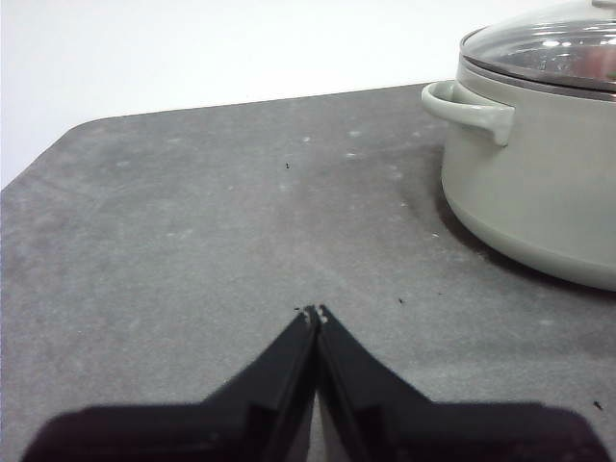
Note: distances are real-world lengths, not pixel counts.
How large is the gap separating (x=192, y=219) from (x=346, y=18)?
464 mm

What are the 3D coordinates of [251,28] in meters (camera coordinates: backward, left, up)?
(-0.696, 0.101, 0.323)

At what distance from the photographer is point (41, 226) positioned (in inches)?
17.40

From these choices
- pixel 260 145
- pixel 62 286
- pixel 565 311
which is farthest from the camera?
pixel 260 145

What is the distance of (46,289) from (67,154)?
0.33 metres

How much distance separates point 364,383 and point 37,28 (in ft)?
2.60

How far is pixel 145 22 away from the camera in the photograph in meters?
0.67

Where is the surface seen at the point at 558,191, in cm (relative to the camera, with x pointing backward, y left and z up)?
(-25.8, -14.3, 2.4)

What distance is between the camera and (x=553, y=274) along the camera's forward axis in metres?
0.29

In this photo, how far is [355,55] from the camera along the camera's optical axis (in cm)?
73.7

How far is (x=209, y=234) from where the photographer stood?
0.40 m

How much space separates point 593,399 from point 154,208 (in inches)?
15.76

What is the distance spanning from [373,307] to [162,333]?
0.15 meters

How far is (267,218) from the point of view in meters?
0.42

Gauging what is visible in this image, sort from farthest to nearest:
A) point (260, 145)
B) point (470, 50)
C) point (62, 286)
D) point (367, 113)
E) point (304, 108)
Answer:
point (304, 108) > point (367, 113) > point (260, 145) > point (62, 286) > point (470, 50)

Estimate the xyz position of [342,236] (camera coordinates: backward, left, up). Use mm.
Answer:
(-380, -24, -4)

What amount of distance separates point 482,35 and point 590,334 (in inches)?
9.70

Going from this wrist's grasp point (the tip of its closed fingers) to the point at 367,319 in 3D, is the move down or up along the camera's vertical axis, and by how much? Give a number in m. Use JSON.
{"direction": "down", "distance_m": 0.032}

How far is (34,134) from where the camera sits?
73.4 centimetres

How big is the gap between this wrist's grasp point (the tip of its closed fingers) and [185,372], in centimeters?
17.1

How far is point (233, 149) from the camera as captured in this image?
1.884 ft

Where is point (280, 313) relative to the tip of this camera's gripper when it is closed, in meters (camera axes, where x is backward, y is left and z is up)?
(-0.173, 0.024, -0.030)

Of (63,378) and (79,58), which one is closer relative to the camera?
(63,378)

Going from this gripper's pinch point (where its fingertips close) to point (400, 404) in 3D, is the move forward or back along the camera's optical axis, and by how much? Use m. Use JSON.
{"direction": "back", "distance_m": 0.075}

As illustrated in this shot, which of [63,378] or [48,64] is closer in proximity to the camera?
[63,378]

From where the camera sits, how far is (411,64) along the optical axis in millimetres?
757

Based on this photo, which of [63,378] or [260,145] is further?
[260,145]
